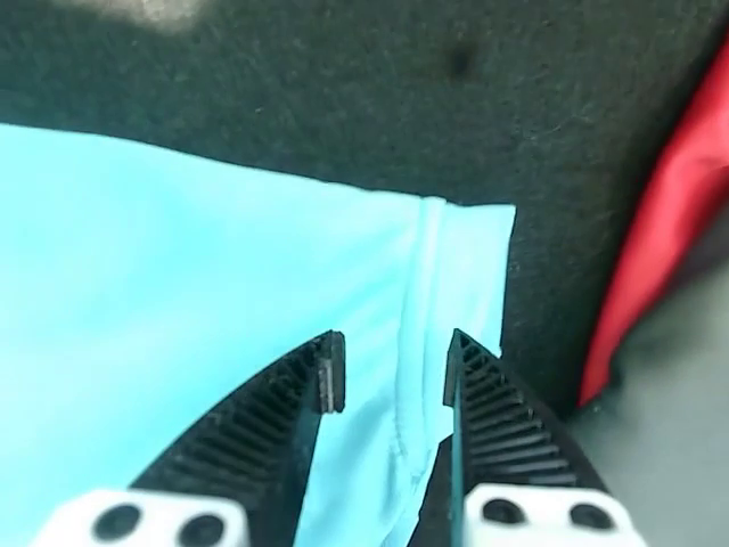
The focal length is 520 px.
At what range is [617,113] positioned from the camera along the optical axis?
0.494 feet

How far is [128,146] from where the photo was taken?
151mm

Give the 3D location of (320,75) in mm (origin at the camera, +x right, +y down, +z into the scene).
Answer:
(-11, -54, 149)

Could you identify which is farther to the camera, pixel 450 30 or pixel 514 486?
pixel 450 30

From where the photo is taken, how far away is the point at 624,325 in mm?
156

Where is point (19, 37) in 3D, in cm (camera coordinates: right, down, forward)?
(-9.6, -6.5, 14.7)

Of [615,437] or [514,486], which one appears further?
[615,437]

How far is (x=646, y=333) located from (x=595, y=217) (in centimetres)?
3.8

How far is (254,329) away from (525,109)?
10.1cm

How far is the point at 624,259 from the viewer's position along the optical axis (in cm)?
15.7

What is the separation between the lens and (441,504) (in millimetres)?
192

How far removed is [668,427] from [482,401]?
0.218 feet

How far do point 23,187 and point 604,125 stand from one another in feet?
0.552

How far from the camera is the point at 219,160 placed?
0.513 feet

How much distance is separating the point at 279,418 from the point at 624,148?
0.412 feet

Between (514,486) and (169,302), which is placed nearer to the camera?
(514,486)

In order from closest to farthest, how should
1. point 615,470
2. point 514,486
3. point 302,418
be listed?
point 514,486, point 302,418, point 615,470

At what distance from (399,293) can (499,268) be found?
3.2 cm

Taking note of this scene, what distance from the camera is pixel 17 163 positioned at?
0.149 meters

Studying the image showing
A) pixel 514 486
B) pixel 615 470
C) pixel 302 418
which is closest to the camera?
pixel 514 486

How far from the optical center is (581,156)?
0.154 meters

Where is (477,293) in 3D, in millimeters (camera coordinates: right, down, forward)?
(36, 8, 156)

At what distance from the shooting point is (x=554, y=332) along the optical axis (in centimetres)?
17.1
